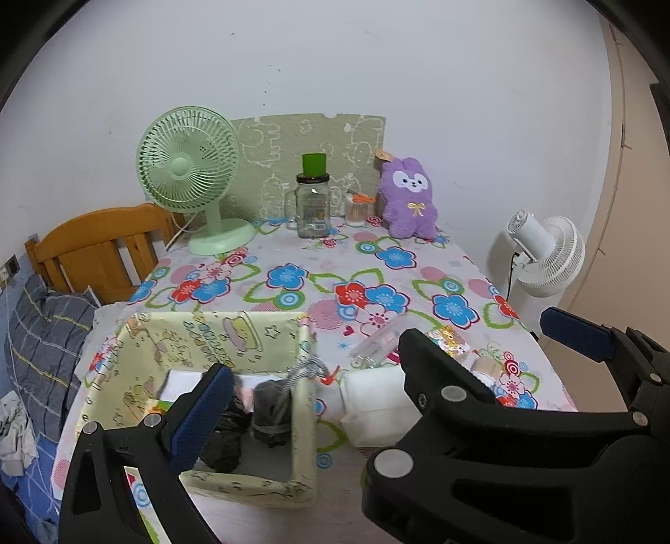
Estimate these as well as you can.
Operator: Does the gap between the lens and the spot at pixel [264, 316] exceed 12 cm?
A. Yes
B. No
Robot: A
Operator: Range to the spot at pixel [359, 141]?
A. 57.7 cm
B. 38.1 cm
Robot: A
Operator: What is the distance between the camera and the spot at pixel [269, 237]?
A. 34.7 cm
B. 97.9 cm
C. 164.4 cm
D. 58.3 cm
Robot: D
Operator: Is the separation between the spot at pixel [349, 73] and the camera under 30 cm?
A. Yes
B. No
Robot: B
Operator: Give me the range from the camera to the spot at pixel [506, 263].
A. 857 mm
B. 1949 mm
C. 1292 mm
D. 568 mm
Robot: A
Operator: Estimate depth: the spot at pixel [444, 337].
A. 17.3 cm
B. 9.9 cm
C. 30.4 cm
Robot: C
